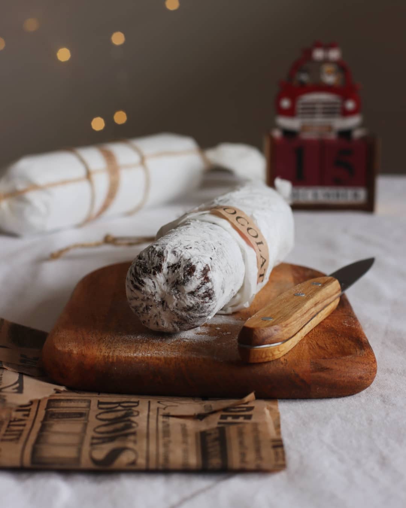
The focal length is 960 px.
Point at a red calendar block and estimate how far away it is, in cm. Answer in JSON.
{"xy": [324, 170], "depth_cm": 100.9}
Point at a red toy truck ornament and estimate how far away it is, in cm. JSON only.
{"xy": [323, 135], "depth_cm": 101.6}
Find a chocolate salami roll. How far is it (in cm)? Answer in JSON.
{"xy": [211, 260], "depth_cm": 63.1}
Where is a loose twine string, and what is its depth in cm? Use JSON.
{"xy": [104, 242], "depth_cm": 87.3}
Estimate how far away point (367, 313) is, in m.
0.737
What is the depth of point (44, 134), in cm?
126.3
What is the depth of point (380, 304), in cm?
75.5
